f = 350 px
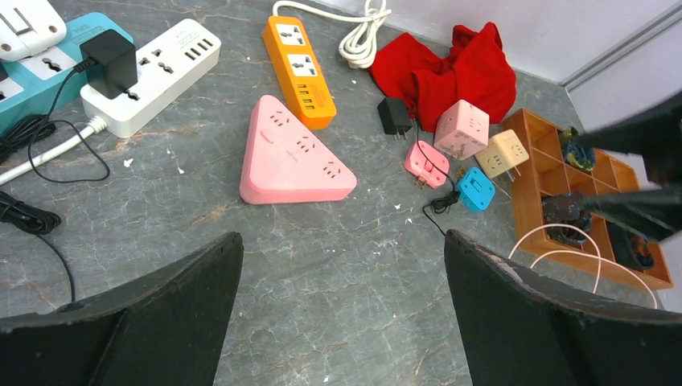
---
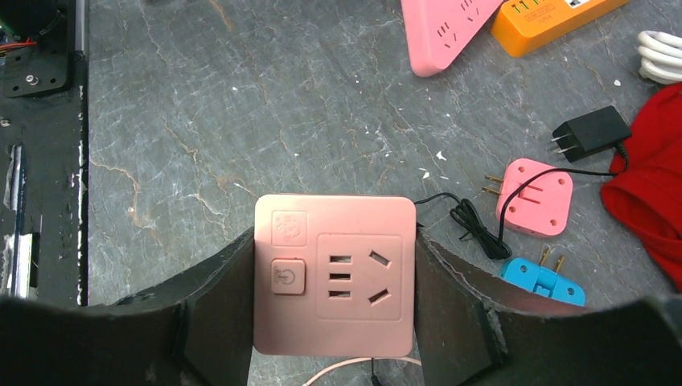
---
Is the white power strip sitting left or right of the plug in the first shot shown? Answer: Left.
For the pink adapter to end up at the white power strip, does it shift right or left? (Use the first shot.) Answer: Left.
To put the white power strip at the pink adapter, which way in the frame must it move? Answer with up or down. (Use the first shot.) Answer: Down.
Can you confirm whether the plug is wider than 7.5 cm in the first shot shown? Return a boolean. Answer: False
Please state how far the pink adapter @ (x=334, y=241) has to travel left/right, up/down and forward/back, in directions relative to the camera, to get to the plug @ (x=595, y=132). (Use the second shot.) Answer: 23.3 cm to the right, 7.3 cm up, 18.6 cm forward.
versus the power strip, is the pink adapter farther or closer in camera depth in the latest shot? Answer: Closer.
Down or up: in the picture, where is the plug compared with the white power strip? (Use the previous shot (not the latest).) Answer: Down.
